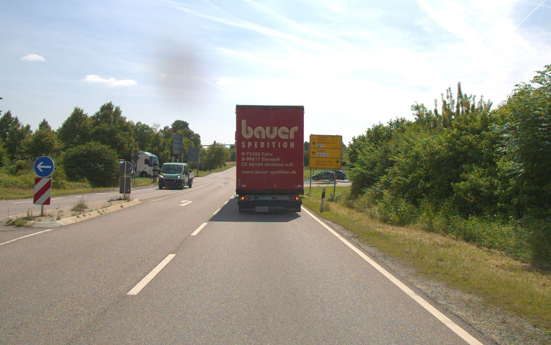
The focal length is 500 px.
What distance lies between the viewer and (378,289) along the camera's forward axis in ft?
21.9

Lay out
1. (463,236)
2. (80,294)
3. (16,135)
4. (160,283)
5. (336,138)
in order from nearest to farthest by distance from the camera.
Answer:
(80,294)
(160,283)
(463,236)
(336,138)
(16,135)

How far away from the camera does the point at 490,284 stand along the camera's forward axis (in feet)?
24.2

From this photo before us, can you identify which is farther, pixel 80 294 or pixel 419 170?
pixel 419 170

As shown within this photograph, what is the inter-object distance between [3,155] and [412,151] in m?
64.8

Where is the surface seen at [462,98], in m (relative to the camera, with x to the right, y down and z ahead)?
(10.95, -4.15, 29.55)

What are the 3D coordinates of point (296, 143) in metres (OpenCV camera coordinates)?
(0.79, -1.02, 18.53)

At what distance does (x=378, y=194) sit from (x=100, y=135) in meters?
49.7

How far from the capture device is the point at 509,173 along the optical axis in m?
12.8

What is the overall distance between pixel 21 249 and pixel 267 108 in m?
10.6

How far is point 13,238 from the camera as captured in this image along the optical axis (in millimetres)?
10972

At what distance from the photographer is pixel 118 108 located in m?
68.8

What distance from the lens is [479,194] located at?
14.1 meters

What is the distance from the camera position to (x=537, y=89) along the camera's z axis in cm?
1090

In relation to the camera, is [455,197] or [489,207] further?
[455,197]

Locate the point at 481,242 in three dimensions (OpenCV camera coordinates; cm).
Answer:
(494, 161, 1207)

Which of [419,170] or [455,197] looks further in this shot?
[419,170]

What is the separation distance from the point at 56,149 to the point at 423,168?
5401 cm

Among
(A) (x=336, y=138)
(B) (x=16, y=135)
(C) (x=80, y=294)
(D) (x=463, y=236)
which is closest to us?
(C) (x=80, y=294)

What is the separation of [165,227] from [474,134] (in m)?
9.90

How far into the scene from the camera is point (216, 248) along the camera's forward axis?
10.3 meters

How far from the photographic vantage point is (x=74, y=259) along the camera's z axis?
8647 millimetres

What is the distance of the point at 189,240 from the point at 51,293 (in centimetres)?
516
